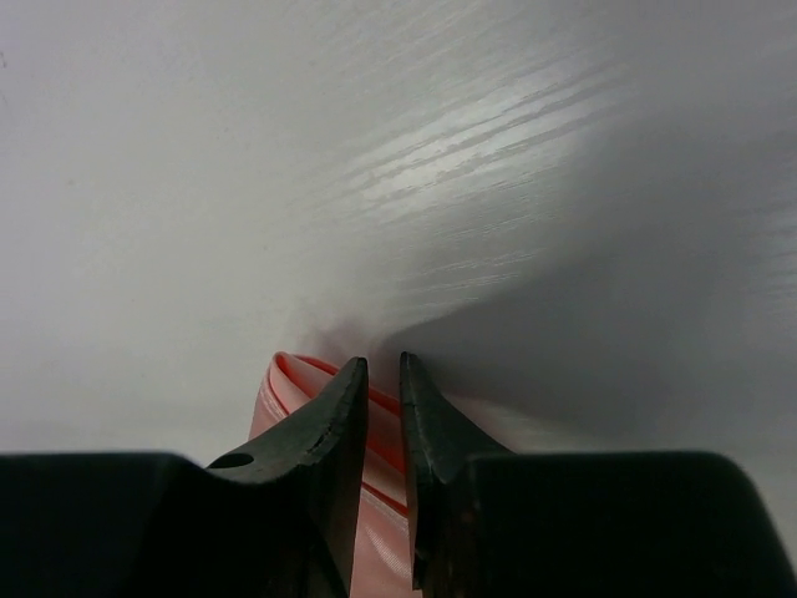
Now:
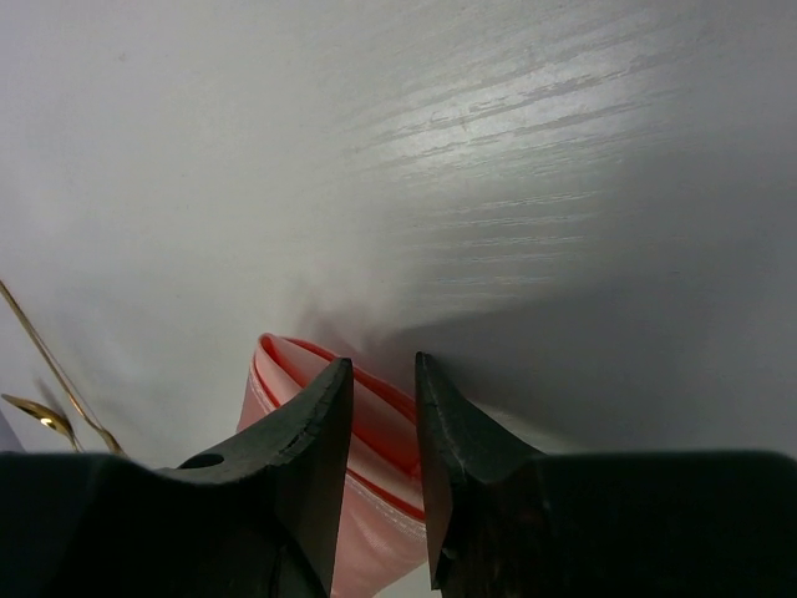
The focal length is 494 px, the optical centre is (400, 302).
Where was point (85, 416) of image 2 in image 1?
hidden
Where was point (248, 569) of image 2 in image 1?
on the gripper
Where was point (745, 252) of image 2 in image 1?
[550, 302]
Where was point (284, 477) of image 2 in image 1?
on the gripper
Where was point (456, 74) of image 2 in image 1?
[326, 181]
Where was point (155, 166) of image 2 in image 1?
[114, 259]
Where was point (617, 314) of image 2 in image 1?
[478, 356]
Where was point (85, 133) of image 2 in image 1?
[54, 235]
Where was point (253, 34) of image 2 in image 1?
[175, 154]
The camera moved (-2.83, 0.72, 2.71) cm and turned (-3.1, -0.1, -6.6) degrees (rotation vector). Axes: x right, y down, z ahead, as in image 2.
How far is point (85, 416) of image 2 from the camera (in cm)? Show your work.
Same point in image 1: hidden, so can't triangulate
Depth ~ 38.8 cm
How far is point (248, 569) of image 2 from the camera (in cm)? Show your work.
Same point in image 1: it moves with the camera, so can't triangulate
Depth ~ 5.9 cm
